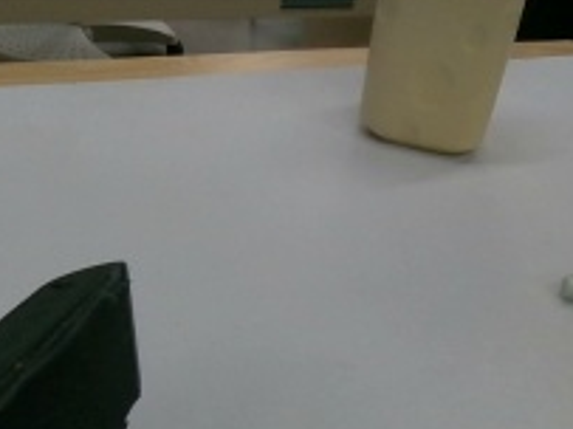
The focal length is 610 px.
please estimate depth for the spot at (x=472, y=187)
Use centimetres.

36.4 centimetres

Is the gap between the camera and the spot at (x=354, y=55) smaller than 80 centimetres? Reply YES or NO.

YES

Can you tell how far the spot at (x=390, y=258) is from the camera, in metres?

0.298 metres

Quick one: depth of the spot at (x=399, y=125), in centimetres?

38.5 centimetres

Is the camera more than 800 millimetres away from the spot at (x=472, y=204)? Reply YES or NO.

NO

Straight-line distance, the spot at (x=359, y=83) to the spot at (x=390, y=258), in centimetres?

22.7 centimetres

